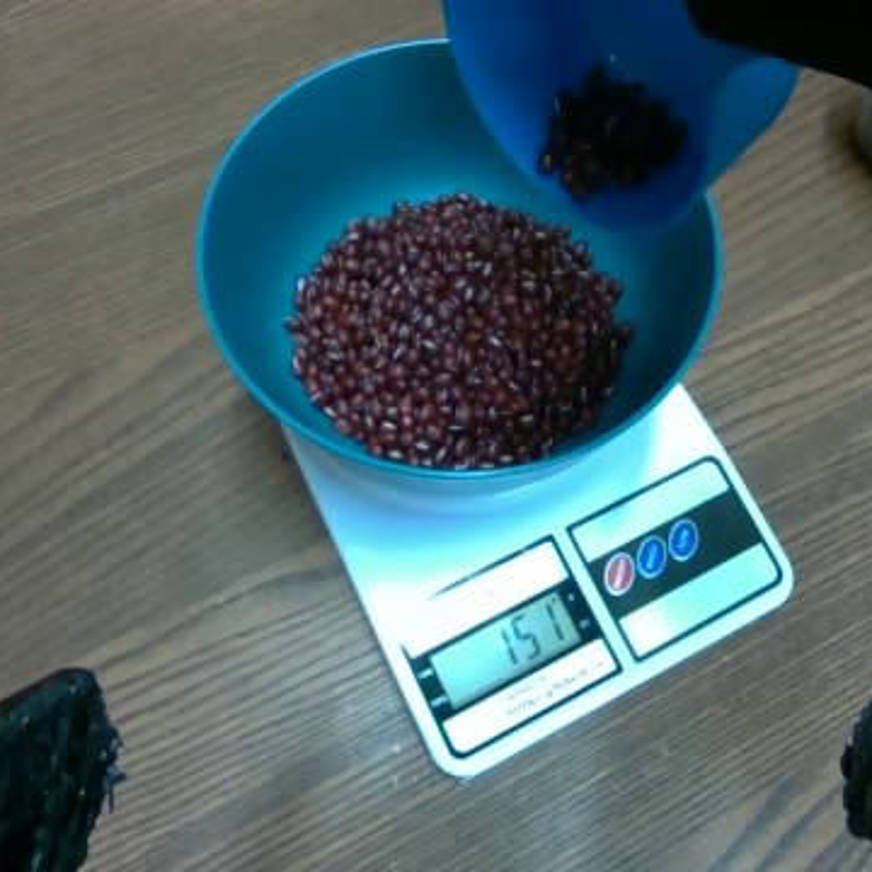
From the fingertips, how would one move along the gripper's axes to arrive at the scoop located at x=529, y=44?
0.9 centimetres to the right, 7.5 centimetres up, 16.6 centimetres forward
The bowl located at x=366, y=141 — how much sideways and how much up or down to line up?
4.9 centimetres to the left, 4.2 centimetres up
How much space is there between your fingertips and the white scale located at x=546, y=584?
approximately 19.6 centimetres
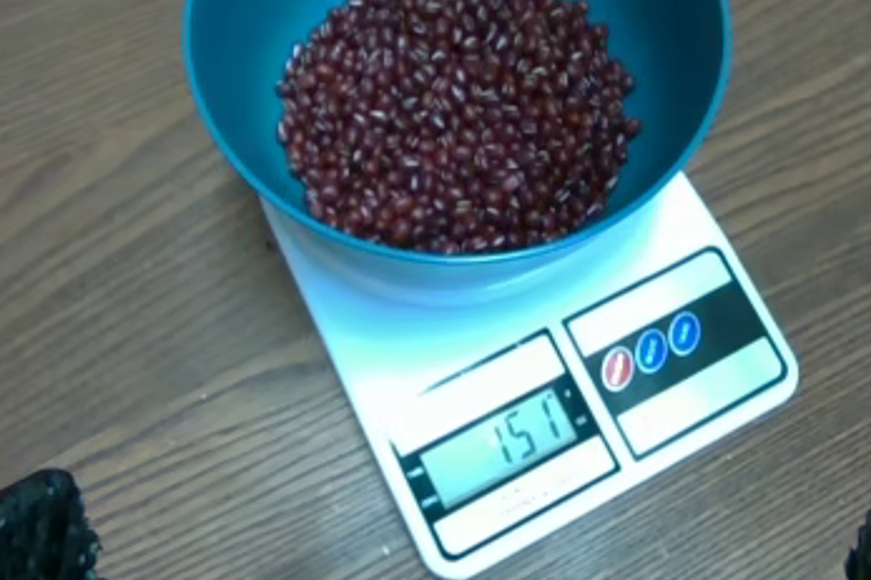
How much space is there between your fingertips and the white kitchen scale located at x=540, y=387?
approximately 19.6 centimetres
